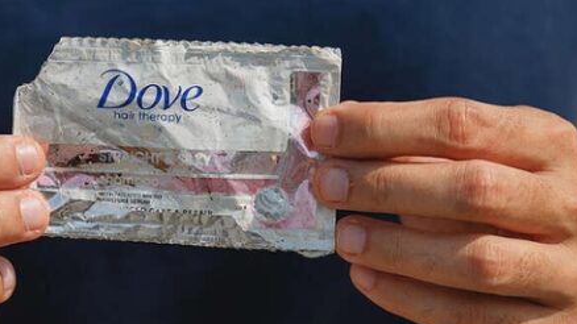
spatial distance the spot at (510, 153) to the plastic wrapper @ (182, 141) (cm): 9.3
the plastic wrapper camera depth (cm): 48.0
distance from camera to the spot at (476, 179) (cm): 45.6
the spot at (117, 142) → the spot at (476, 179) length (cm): 10.3
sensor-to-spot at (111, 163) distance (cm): 48.3
